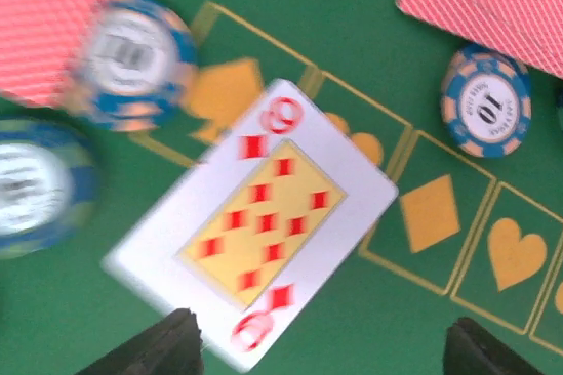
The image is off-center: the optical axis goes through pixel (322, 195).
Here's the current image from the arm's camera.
Express the chip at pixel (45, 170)'s location in a fingertip-centered frame whose axes match the camera (x right, y down, z forward). Units: inches.
=> [-3.3, -1.6, 0.9]
